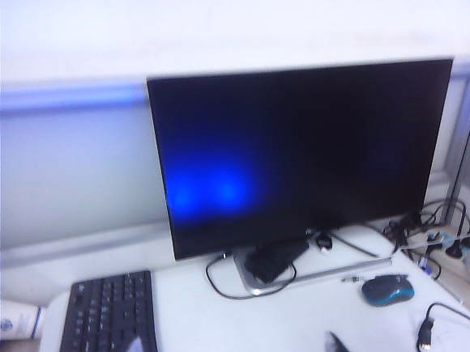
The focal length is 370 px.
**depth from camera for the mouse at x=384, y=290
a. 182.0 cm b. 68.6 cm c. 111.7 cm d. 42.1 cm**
b

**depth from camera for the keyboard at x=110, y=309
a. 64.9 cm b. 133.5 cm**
a

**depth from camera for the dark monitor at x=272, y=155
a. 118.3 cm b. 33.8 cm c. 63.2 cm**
c

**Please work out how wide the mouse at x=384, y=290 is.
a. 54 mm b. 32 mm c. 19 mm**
a

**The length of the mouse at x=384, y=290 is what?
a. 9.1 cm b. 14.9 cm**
a

